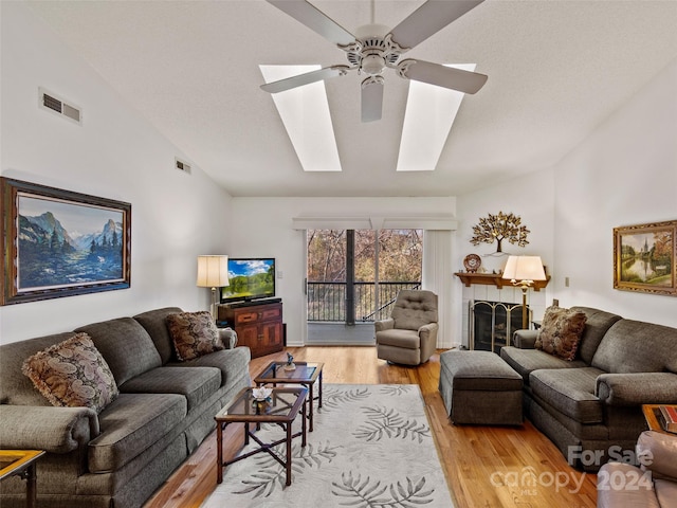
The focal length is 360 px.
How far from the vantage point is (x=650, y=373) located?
8.62 feet

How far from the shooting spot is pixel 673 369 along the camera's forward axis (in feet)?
8.38

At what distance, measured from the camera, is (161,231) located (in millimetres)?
4012

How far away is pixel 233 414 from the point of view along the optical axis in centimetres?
239

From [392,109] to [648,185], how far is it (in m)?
2.35

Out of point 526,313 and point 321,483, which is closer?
point 321,483

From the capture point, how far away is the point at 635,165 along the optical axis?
3277 mm

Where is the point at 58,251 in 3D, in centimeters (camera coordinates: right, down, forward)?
(-207, -2, 267)

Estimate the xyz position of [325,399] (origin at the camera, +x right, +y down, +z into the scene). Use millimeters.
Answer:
(-136, 1495, 3713)

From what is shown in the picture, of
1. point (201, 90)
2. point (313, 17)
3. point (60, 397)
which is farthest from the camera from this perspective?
point (201, 90)

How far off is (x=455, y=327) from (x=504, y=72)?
13.0 feet

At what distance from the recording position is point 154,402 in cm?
241

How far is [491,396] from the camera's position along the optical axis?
3113mm

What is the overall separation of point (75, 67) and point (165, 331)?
2.33 meters

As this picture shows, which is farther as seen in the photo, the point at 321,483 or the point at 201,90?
the point at 201,90

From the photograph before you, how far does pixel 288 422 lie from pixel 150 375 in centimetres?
137

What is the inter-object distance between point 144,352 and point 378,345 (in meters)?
2.88

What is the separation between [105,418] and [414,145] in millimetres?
4238

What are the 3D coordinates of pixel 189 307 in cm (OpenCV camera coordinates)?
(-190, 68, 463)

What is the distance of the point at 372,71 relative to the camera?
200cm

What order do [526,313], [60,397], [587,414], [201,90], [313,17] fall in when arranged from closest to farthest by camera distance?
[313,17], [60,397], [587,414], [201,90], [526,313]

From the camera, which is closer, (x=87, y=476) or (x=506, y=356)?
(x=87, y=476)

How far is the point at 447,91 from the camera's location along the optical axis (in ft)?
12.2
